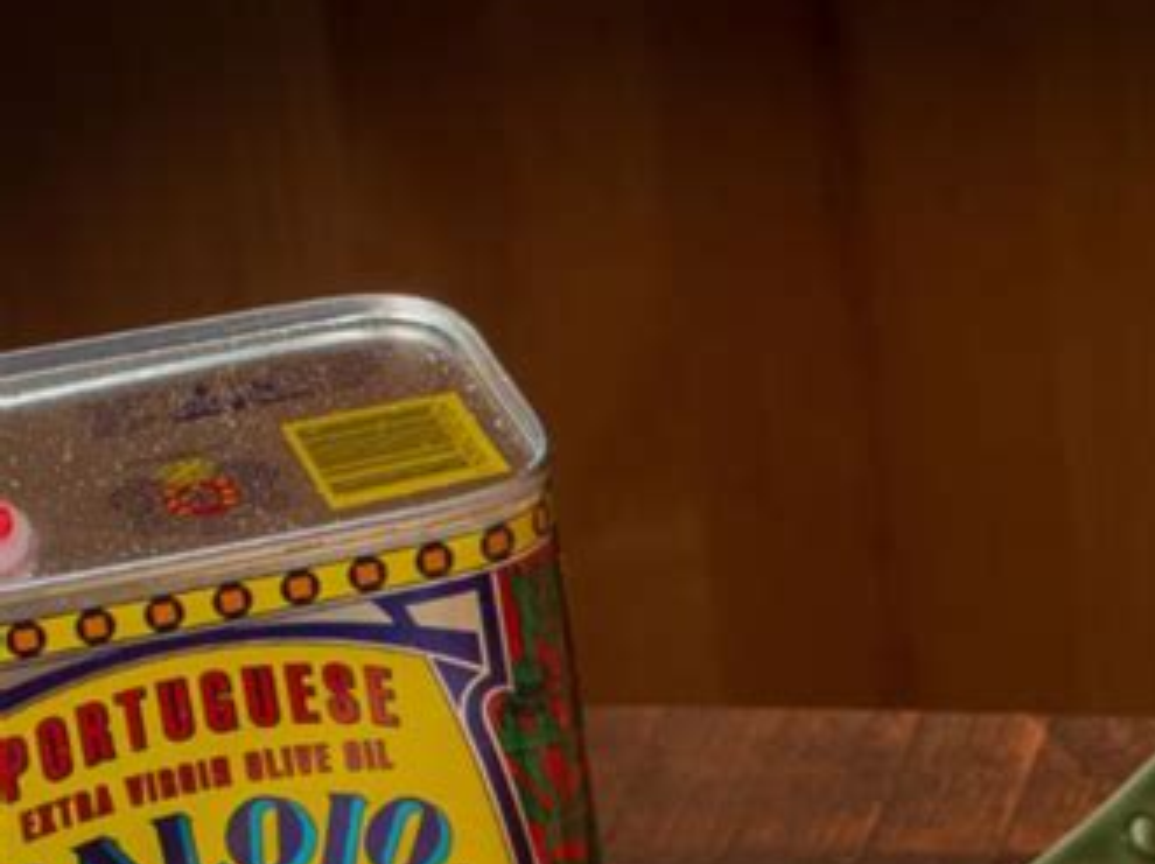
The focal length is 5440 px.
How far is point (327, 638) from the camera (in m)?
0.875
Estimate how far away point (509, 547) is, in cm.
88.0
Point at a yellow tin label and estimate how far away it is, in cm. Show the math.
Location: (393, 449)
Edge pixels: (299, 456), (505, 456)
Span in pixels = 505 - 299 = 206 px
Real span ≈ 3.4 cm
Distance from the camera = focal length * real span / span in pixels = 5440 * 3.4 / 206 = 89.8 cm
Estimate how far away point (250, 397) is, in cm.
91.8
